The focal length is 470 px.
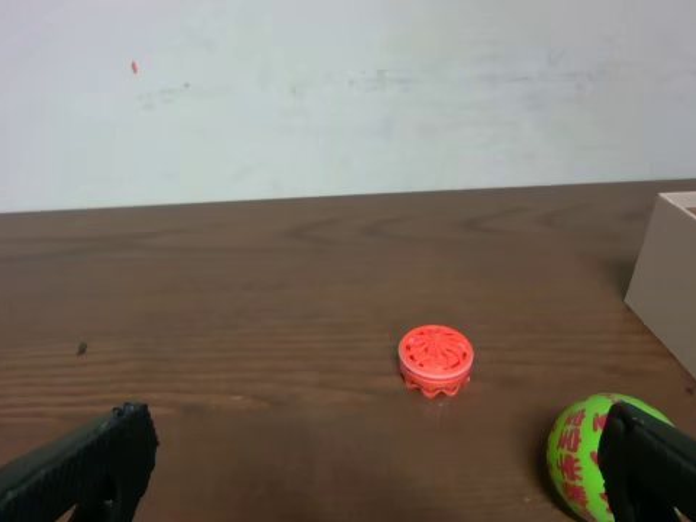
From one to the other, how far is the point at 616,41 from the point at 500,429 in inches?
19.17

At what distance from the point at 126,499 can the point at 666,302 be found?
377mm

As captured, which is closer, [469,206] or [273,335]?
[273,335]

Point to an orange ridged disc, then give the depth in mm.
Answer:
(437,360), 321 mm

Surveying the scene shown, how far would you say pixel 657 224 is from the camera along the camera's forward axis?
347 millimetres

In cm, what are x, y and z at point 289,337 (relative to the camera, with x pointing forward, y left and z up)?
(38.5, 4.7, -6.2)

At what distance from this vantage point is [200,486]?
0.275m

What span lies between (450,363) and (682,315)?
0.173 m

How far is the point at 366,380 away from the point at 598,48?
0.480m

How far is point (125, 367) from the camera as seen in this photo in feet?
1.192

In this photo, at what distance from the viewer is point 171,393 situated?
0.339 meters

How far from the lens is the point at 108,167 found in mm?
597

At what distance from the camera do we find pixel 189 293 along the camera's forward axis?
44.6 centimetres

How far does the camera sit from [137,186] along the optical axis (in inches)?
24.03

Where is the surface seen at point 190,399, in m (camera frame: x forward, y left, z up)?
(0.332, 0.109, -0.096)

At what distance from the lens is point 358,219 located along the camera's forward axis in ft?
1.845

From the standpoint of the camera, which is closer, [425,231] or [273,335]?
[273,335]

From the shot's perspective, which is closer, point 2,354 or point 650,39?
point 2,354
